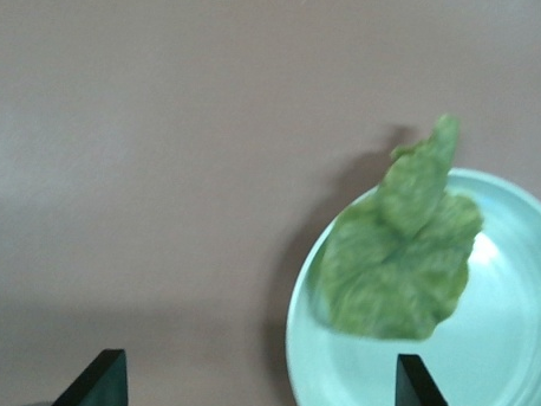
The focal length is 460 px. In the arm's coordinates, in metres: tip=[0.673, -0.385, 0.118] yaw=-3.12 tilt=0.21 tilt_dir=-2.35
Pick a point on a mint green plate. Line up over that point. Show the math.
Mint green plate: at (508, 359)
Spot straight below the gripper: (245, 314)
Gap right in the image: about 0.172 m
Gap up in the image: about -0.038 m
Image right, in the arm's axes = (cos(yaw), sin(yaw)) = (cos(-3.12), sin(-3.12)) = (-1.000, -0.022)
Image up, in the arm's axes = (-sin(yaw), cos(yaw)) = (0.022, -1.000)
Move = gap right * image right + gap up * image up = 0.172 * (-1.000, -0.022) + (-0.038) * (0.022, -1.000) = (-0.173, 0.034) m
Goal = tip + move = (0.673, -0.385) + (-0.173, 0.034) = (0.500, -0.351) m
Length of the move = sqrt((-0.173)^2 + 0.034^2) = 0.176 m
Lined up before moving (within 0.02 m)? 0.176 >= 0.02, so no
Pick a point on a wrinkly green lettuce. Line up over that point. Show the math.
Wrinkly green lettuce: at (390, 264)
Spot straight below the gripper: (245, 314)
Gap right in the image: about 0.089 m
Gap up in the image: about 0.028 m
Image right, in the arm's axes = (cos(yaw), sin(yaw)) = (cos(-3.12), sin(-3.12)) = (-1.000, -0.022)
Image up, in the arm's axes = (-sin(yaw), cos(yaw)) = (0.022, -1.000)
Move = gap right * image right + gap up * image up = 0.089 * (-1.000, -0.022) + 0.028 * (0.022, -1.000) = (-0.088, -0.030) m
Goal = tip + move = (0.673, -0.385) + (-0.088, -0.030) = (0.585, -0.415) m
Length of the move = sqrt((-0.088)^2 + (-0.030)^2) = 0.093 m
Lined up before moving (within 0.02 m)? 0.093 >= 0.02, so no
